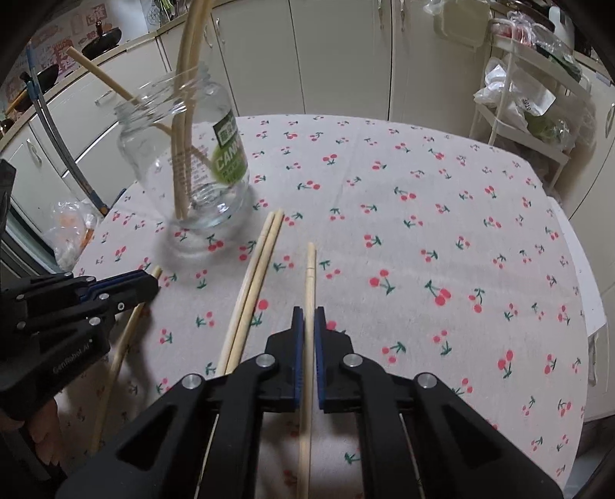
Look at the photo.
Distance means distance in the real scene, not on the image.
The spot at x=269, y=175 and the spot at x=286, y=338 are 157mm apart.
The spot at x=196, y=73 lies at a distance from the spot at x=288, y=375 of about 159mm.
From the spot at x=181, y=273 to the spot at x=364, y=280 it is 128mm.
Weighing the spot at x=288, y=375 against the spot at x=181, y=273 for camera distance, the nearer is the spot at x=288, y=375.
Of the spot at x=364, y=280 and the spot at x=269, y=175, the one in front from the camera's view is the spot at x=364, y=280.
